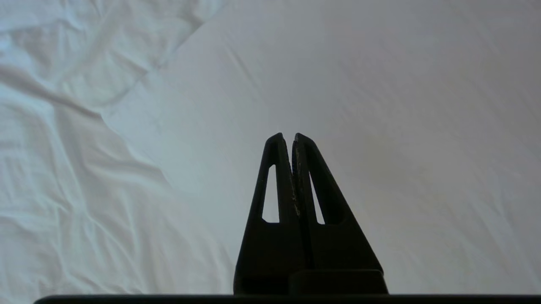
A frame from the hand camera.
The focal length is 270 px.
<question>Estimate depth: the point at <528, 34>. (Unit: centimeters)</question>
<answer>32.3 centimeters</answer>
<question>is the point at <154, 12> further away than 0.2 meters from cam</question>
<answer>yep</answer>
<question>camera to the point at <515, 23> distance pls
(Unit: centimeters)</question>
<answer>32.5 centimeters</answer>
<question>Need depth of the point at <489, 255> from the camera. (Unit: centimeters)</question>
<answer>33.8 centimeters</answer>
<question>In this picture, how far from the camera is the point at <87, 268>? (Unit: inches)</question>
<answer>14.7 inches</answer>
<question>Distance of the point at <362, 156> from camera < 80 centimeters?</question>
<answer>yep</answer>
